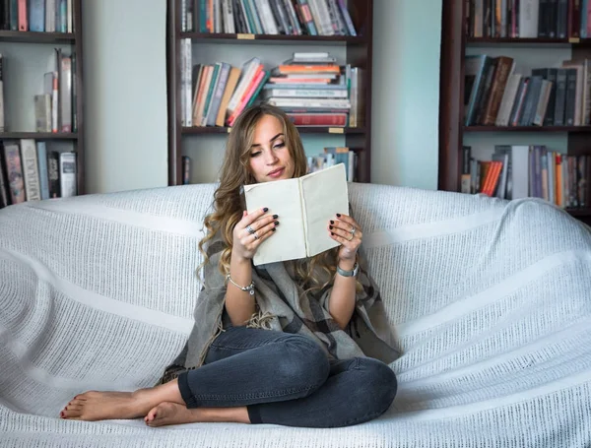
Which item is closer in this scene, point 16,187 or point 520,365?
point 520,365

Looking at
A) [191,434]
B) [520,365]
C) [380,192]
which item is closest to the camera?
[191,434]

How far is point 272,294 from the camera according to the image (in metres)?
1.78

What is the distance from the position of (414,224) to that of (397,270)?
0.14m

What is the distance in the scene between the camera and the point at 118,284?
196 cm

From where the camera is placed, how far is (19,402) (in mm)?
1611

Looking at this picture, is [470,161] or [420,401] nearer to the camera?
[420,401]

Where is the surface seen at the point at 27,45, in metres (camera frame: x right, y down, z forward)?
(-0.96, -0.63, 2.71)

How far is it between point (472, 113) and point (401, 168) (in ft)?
1.13

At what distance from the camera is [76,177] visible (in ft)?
8.57

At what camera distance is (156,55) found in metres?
2.71

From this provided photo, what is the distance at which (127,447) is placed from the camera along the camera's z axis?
1.38m

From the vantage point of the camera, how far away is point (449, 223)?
2057mm

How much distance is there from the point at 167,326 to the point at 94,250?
0.93 feet

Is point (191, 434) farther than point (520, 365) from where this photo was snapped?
No

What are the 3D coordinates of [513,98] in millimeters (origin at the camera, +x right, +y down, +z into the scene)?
(853, -489, 2982)

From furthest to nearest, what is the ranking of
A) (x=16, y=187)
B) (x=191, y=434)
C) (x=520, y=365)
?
1. (x=16, y=187)
2. (x=520, y=365)
3. (x=191, y=434)

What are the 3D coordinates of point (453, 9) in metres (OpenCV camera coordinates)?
(0.60, -0.81, 2.89)

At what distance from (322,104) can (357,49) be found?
0.27 m

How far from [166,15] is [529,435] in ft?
6.33

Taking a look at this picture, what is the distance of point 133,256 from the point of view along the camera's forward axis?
2.00m

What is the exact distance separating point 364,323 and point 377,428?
45 centimetres

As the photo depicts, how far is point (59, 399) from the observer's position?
1665 millimetres
